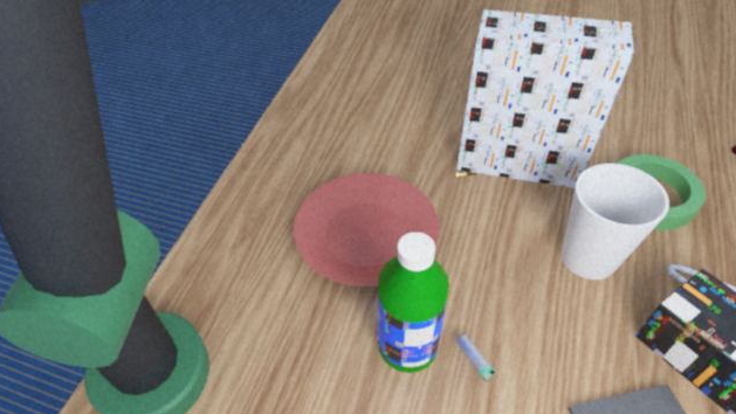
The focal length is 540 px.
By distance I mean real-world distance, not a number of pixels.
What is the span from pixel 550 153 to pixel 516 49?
15.5 centimetres

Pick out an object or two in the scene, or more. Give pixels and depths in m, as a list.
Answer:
- battery (476, 358): 0.552 m
- cup (614, 201): 0.621 m
- bottle (411, 305): 0.462 m

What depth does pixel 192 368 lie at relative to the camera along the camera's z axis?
52.4 cm

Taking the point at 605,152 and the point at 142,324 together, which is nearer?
the point at 142,324

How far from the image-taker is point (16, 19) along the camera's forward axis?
0.210m

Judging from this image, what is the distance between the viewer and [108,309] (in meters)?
0.385

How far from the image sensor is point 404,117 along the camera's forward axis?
0.824 m

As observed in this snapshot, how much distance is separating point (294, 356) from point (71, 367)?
117.5cm

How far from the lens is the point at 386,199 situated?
2.312 ft

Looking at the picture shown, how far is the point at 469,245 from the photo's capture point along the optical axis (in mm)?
664

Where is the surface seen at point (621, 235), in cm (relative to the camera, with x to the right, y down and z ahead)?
(25.1, 2.9, 55.0)

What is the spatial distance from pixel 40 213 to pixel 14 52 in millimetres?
110

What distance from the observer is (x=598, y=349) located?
573 mm

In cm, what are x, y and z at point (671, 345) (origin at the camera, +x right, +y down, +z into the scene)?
(29.7, 13.7, 54.6)

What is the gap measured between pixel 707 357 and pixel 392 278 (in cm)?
30.7

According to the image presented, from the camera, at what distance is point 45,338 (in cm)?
38.7
